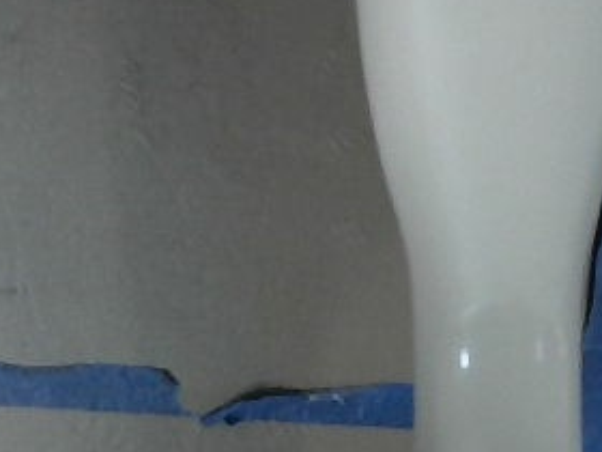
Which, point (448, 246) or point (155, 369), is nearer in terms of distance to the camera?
point (448, 246)

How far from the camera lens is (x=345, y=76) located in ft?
0.596

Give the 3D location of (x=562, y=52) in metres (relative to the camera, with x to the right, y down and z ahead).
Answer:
(0.033, -0.022, 0.125)

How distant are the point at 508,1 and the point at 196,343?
99 millimetres

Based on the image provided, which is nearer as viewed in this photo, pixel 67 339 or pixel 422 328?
pixel 422 328

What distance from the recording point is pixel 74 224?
19.2 centimetres

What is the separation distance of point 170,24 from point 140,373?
0.067m

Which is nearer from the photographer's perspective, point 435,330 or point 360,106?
point 435,330

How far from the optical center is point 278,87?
183mm

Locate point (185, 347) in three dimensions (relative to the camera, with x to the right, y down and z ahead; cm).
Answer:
(-2.2, 2.4, 19.6)

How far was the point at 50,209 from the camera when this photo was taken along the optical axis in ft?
0.627

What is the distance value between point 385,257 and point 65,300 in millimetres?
61

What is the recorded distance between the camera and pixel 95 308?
19.5 centimetres

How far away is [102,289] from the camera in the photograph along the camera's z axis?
0.194 meters

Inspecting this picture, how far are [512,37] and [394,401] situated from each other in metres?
0.093

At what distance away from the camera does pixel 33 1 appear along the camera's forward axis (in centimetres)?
18.2

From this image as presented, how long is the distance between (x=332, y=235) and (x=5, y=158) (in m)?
0.061

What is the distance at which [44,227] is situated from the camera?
192 mm

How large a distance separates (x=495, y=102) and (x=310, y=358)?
0.083 m

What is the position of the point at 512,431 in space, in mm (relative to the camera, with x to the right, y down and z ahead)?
(29, 28, 134)

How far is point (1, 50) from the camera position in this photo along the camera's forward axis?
7.28 inches
